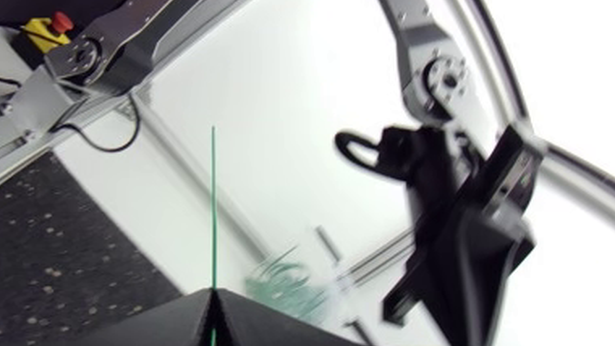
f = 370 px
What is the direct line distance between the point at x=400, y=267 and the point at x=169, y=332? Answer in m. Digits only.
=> 0.945
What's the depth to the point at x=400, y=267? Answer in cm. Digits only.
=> 93.6
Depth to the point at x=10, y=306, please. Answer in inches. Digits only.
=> 7.5
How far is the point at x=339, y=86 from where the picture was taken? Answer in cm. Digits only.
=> 81.0
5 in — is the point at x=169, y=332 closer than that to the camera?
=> Yes
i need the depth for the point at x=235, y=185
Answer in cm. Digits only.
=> 83.4
